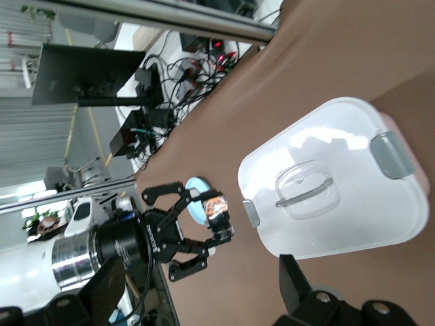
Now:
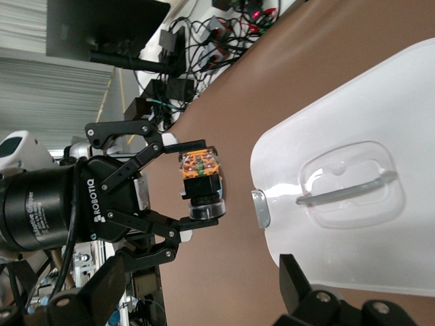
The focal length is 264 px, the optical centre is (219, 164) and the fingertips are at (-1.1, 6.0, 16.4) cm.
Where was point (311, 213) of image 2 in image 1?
[287, 211]
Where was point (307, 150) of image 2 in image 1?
[277, 168]
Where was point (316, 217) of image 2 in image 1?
[290, 213]
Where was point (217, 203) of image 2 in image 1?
[229, 228]
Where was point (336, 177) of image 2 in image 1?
[299, 185]
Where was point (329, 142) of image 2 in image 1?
[290, 162]
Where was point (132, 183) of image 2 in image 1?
[175, 224]
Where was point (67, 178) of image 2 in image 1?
[135, 227]
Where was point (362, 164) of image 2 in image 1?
[313, 174]
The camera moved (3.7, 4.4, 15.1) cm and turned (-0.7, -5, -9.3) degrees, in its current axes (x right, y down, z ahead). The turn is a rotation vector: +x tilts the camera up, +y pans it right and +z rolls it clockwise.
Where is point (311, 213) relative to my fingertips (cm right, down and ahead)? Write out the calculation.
In image 1: (287, 211)
Lens distortion: small
With the camera's turn undone = (287, 211) rotated by (0.7, 5, 9.3) degrees = (303, 221)
Parallax in x = 303 - 311 = -8 px, too small to triangulate
Depth ≈ 36.1 cm
Right of the camera ≈ 12.7 cm
Down from the camera ≈ 6.8 cm
From the fingertips = (right, down, depth) - fingertips = (12.7, 6.8, 36.1) - (-1.1, 6.0, 16.4) = (13.8, 0.8, 19.7) cm
Is that point where the fingertips would close? no
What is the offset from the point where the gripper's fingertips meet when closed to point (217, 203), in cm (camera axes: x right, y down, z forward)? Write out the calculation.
In image 1: (229, 228)
Lens distortion: small
With the camera's turn undone = (229, 228) rotated by (0.7, 5, 9.3) degrees = (242, 228)
Parallax in x = 242 - 217 = 25 px
Pixels from centre = 242 - 219 = 23 px
Depth = (focal length · move right - pixels from centre · move ahead) / parallax = (264 · 3.7 - 23 · 15.1) / 25 = (976.8 - 347.3) / 25 = 629.5 / 25 = 25.2 cm
Right of the camera = (x - centre x) · depth / focal length = (217 - 219) · 25.2 / 264 = -0.2 cm
Down from the camera = (y - centre y) · depth / focal length = (203 - 164) · 25.2 / 264 = 3.7 cm
From the fingertips = (right, down, depth) - fingertips = (-0.2, 3.7, 25.2) - (-1.1, 6.0, 16.4) = (0.9, -2.3, 8.8) cm
Is that point where the fingertips would close? no
